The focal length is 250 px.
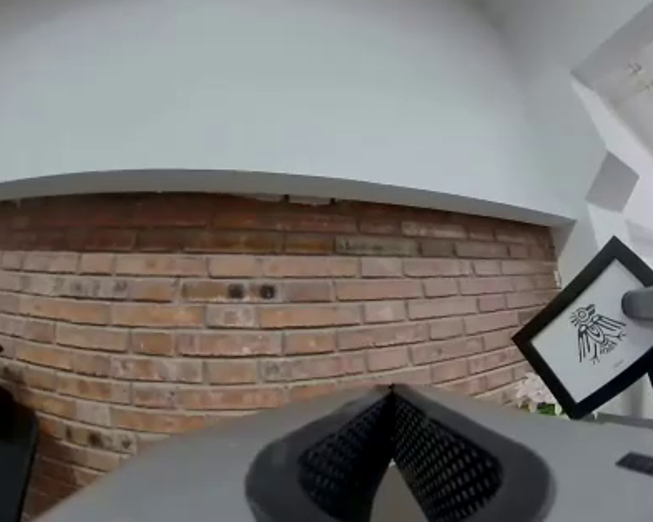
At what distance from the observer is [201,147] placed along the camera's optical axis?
51.3 cm

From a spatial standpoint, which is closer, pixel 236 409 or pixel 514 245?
pixel 236 409

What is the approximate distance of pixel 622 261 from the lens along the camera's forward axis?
125 millimetres

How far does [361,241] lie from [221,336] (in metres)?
0.410

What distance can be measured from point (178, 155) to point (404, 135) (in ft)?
1.777

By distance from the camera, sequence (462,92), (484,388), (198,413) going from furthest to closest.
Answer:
(462,92), (484,388), (198,413)

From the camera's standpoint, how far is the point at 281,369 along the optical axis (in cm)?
55.7

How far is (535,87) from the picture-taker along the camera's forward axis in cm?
75.3

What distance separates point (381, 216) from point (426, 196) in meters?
0.142

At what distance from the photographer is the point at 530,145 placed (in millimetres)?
708

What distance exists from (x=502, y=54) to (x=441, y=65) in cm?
67.4

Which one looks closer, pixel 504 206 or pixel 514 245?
pixel 504 206

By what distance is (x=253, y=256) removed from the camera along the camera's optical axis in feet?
2.017

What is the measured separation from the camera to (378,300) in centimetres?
62.8

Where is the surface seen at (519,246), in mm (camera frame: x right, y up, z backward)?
(696, 51, -738)

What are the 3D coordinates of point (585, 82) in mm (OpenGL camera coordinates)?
(1211, 915, -643)

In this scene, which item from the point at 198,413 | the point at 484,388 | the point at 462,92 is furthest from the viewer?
the point at 462,92

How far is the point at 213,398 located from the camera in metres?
0.521

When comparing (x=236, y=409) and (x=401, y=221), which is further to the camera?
(x=401, y=221)

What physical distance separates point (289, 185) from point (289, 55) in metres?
0.420

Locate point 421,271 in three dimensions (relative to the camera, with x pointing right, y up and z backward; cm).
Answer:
(26.2, -3.1, -66.3)

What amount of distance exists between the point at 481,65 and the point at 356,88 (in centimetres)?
72.5

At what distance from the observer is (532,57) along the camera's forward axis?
2.695 ft
